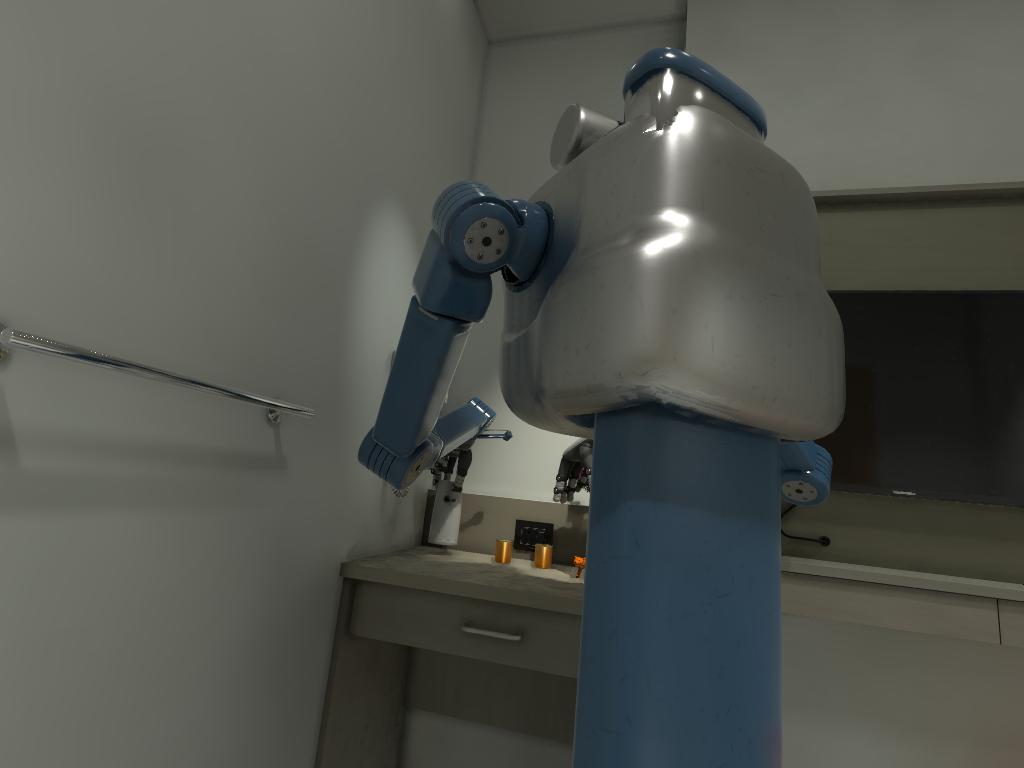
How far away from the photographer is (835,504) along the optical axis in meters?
1.288

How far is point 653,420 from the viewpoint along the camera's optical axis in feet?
1.865

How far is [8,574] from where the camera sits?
1.869 ft

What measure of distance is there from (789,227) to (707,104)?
21.1 cm

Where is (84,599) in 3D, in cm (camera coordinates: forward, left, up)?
(64.9, 54.6, -27.5)

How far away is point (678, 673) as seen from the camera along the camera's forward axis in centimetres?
52.5

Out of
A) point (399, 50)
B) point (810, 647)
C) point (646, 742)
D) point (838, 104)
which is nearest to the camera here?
point (646, 742)

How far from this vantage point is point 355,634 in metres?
1.207

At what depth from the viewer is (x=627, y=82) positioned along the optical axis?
72.0 centimetres

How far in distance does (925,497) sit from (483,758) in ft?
4.459

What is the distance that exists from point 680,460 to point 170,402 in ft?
2.367

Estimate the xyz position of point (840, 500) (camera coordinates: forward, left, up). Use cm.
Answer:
(128.8, -83.2, -29.5)

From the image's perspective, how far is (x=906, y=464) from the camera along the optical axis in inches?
47.59

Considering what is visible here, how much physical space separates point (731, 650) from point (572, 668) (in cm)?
61.0

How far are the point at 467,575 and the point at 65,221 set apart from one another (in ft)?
3.208

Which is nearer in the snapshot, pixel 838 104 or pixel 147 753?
pixel 147 753

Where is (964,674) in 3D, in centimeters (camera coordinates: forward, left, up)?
(117.2, -104.3, -67.0)

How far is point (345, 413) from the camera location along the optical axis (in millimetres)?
1195

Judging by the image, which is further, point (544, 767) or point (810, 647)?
point (544, 767)

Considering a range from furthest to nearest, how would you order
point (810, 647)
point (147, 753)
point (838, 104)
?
point (838, 104), point (810, 647), point (147, 753)

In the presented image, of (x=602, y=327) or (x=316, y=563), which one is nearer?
(x=602, y=327)

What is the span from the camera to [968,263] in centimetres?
133.2

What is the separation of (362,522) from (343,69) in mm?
1061
